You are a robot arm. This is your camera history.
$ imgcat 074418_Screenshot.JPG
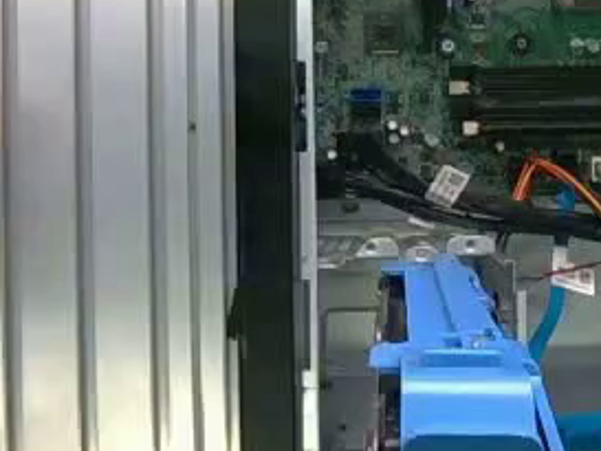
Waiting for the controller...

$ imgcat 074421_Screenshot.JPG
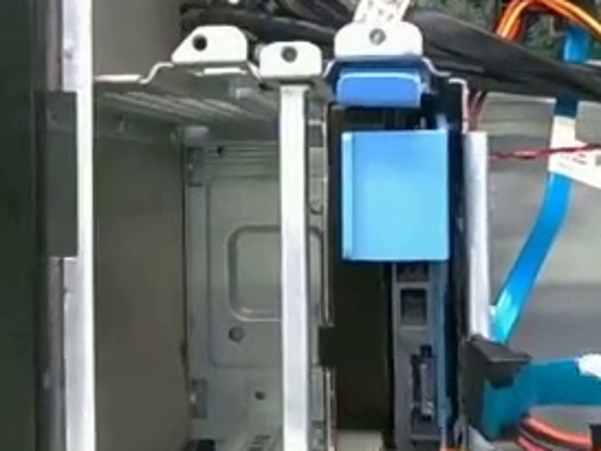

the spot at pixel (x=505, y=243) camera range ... 32.4 cm
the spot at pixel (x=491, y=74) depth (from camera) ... 25.0 cm
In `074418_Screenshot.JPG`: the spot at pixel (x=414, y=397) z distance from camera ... 11.9 cm
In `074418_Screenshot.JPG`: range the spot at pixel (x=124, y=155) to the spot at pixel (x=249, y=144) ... 20.0 cm
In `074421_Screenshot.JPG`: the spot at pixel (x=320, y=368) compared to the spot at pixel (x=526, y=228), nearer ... the spot at pixel (x=320, y=368)
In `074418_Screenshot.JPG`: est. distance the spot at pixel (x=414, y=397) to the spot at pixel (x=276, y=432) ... 19.6 cm
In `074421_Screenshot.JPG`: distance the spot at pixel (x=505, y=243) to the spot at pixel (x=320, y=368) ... 15.9 cm
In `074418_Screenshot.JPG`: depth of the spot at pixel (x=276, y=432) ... 30.8 cm
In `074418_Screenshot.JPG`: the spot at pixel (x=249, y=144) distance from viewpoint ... 30.2 cm
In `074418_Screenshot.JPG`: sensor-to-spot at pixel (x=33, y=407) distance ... 50.0 cm
